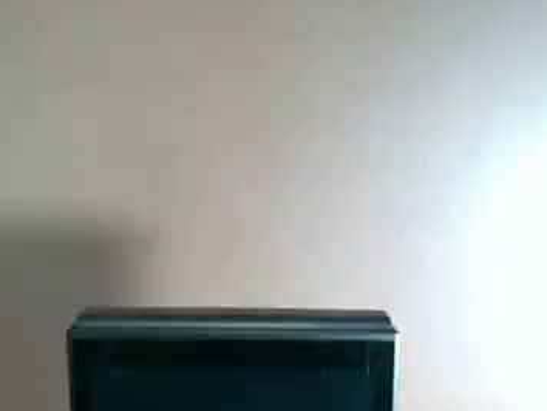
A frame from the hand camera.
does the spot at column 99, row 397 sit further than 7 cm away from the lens yes
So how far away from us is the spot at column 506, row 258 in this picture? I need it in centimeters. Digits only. 20.8
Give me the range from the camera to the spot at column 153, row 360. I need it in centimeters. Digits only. 13.1
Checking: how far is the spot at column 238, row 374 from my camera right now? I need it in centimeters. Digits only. 13.2
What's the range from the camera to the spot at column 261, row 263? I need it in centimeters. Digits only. 21.2
